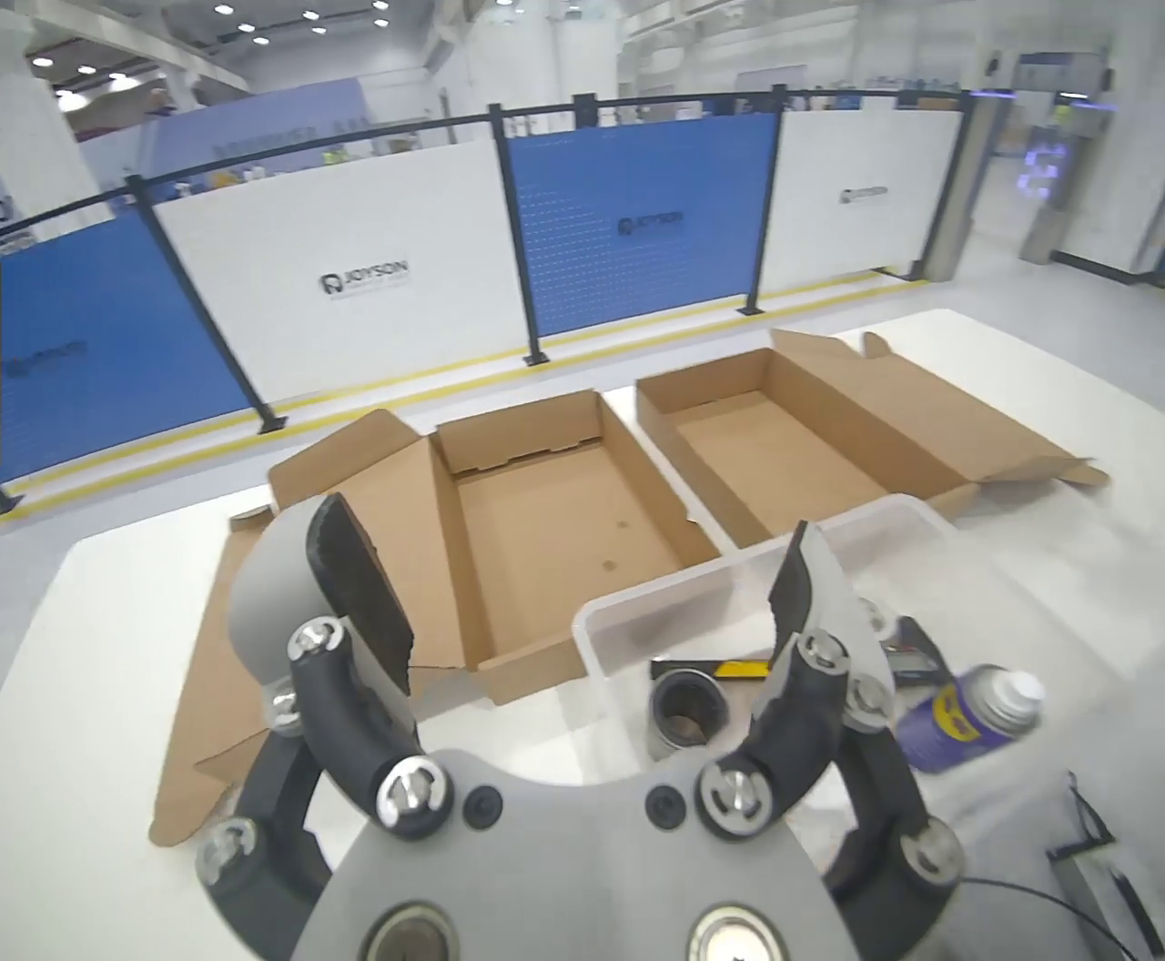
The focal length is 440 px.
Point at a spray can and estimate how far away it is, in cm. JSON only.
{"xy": [988, 705], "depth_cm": 22.6}
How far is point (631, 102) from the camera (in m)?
2.07
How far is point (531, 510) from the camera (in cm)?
50.3
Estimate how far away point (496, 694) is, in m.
0.33
